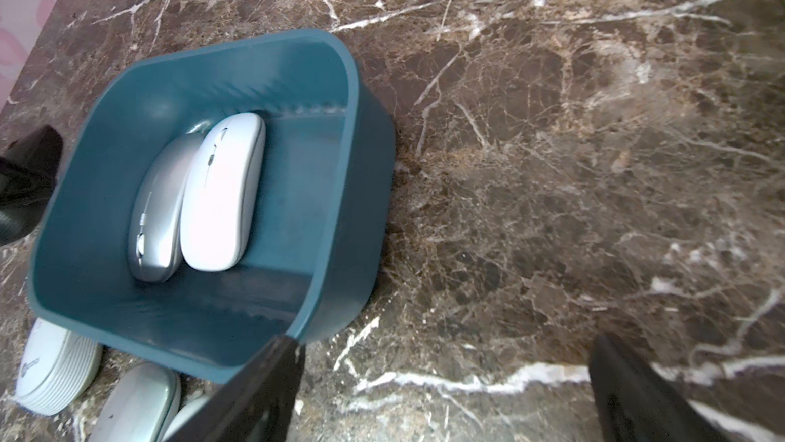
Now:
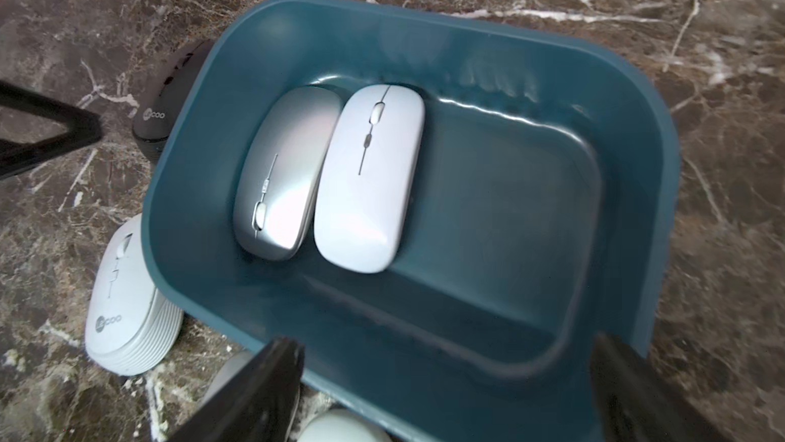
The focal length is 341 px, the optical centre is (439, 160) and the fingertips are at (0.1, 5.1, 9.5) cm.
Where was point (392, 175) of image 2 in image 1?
[230, 182]
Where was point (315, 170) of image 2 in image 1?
[180, 196]
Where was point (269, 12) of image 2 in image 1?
[124, 80]
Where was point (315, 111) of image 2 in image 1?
[185, 151]
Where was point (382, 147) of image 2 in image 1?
[222, 162]
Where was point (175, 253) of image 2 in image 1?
[64, 288]
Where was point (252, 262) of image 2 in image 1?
[146, 288]
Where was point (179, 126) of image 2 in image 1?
[61, 184]
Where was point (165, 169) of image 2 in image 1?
[51, 220]
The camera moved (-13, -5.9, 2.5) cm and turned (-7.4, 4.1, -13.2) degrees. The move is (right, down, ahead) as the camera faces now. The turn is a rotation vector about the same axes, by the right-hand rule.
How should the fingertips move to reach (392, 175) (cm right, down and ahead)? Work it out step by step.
In image 1: (230, 182)
Lens distortion: small
Without the rotation = (230, 182) rotated by (7.4, -4.1, 13.2) degrees = (199, 84)
Shift in x = 199 - 392 = -193 px
Pixels from centre = 199 - 439 = -240 px
Depth = (focal length * move right - pixels from centre * move ahead) / shift = (341 * (-13) - (-240) * 2.5) / (-193) = (-4433 - (-600)) / (-193) = -3833 / (-193) = 19.9 cm
Right of the camera = (x - centre x) * depth / focal length = (392 - 439) * 19.9 / 341 = -2.7 cm
Down from the camera = (y - centre y) * depth / focal length = (175 - 160) * 19.9 / 341 = 0.9 cm
Offset = (right, down, depth) - fingertips = (-2.7, 0.9, 19.9) - (0.1, 5.1, 9.5) = (-2.8, -4.2, 10.4) cm
Between the fingers? no
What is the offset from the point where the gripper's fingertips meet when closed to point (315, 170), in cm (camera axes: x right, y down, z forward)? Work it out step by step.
In image 1: (180, 196)
Lens distortion: small
Without the rotation = (180, 196) rotated by (7.4, -4.1, 13.2) degrees = (141, 86)
Shift in x = 141 - 315 = -174 px
Pixels from centre = 141 - 439 = -298 px
Depth = (focal length * move right - pixels from centre * move ahead) / shift = (341 * (-13) - (-298) * 2.5) / (-174) = (-4433 - (-745)) / (-174) = -3688 / (-174) = 21.2 cm
Right of the camera = (x - centre x) * depth / focal length = (315 - 439) * 21.2 / 341 = -7.7 cm
Down from the camera = (y - centre y) * depth / focal length = (170 - 160) * 21.2 / 341 = 0.6 cm
Offset = (right, down, depth) - fingertips = (-7.7, 0.6, 21.2) - (0.1, 5.1, 9.5) = (-7.8, -4.5, 11.7) cm
Between the fingers? no
